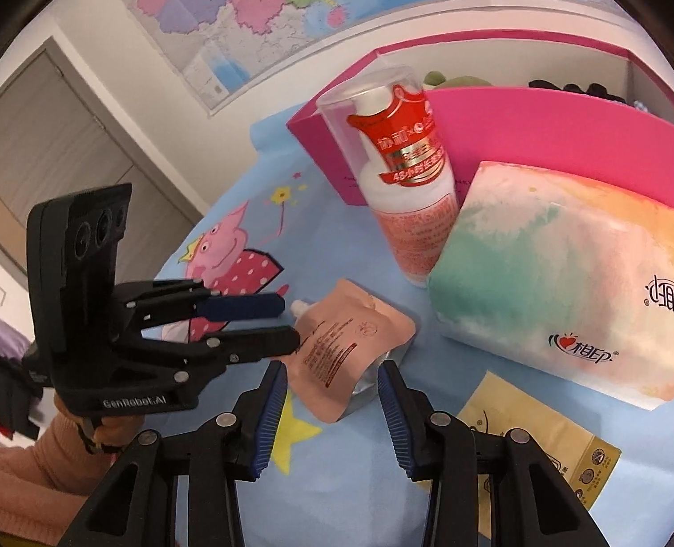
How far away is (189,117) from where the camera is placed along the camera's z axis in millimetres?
665

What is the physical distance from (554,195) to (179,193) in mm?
1462

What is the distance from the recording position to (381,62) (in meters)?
0.23

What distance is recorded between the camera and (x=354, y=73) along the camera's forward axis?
21.9 centimetres

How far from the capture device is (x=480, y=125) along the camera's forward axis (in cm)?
10.7

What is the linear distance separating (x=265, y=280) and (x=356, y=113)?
18.2 centimetres

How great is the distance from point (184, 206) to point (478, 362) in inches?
56.77

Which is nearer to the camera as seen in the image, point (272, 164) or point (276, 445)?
point (276, 445)

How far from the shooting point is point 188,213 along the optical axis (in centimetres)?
124.6

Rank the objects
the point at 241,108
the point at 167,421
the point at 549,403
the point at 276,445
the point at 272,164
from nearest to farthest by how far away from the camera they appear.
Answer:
the point at 549,403 < the point at 276,445 < the point at 167,421 < the point at 272,164 < the point at 241,108

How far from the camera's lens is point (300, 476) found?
0.410 ft

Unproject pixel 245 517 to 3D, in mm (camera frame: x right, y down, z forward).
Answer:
(-60, 159, 119)

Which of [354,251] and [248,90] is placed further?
[248,90]

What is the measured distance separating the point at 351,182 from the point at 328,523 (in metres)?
0.24

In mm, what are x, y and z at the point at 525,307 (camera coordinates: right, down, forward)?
(62, 10, 75)

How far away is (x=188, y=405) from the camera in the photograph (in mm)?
95

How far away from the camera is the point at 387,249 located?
7.78 inches

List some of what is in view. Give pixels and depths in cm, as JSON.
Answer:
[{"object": "tissue pack", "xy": [562, 291], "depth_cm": 6.8}]
